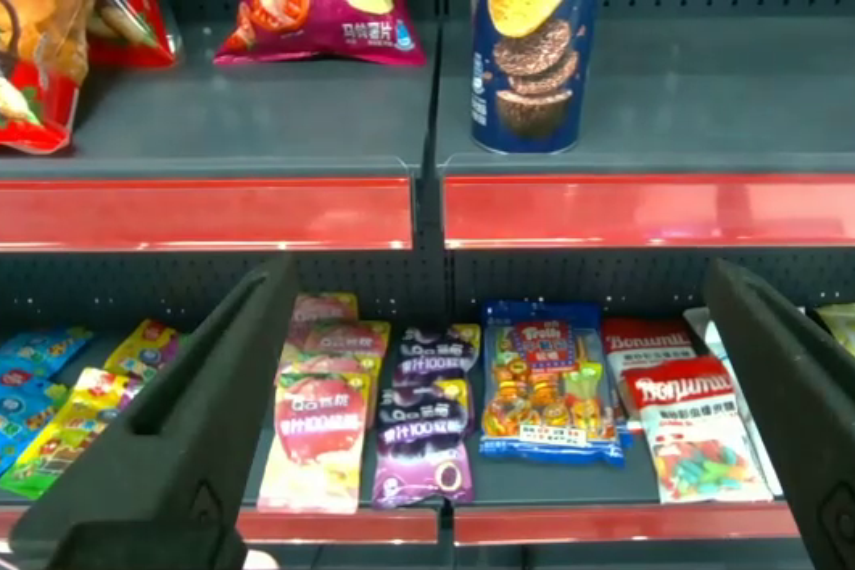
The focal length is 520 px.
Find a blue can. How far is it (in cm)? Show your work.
Location: (532, 34)
Edges: (472, 76), (585, 76)
Size in pixels = 585 - 472 = 113 px
Real size ≈ 6.0 cm
Depth = focal length × real size / size in pixels = 520 × 6.0 / 113 = 27.6 cm
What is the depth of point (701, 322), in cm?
71.5
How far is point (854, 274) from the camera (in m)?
0.747
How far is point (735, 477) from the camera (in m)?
0.579
